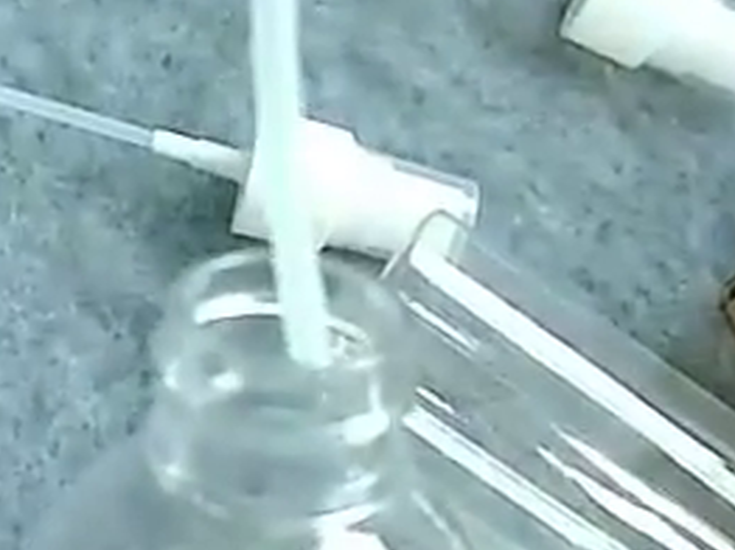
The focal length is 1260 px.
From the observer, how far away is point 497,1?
10.38 inches

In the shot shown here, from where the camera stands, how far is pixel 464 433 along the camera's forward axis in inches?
8.91

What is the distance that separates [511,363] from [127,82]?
89 mm

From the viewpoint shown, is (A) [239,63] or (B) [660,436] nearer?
(B) [660,436]

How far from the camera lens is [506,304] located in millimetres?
216

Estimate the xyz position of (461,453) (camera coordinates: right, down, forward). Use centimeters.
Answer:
(1.7, 3.2, 22.5)

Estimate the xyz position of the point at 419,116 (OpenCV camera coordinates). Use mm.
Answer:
(10, -31, 249)

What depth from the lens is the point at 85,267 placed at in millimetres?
223

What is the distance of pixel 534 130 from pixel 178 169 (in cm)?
7.1

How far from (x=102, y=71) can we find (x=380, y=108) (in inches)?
2.10

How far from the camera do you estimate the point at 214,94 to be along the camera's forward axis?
0.242 m

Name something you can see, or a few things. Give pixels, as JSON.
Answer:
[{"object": "thin white dip tube", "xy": [284, 7]}, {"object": "clear bottle", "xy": [256, 455]}]

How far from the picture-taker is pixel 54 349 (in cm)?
21.6

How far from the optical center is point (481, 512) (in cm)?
22.1

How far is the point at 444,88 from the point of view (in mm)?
253

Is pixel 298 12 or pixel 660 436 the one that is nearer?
pixel 660 436

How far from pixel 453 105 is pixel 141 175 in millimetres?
63
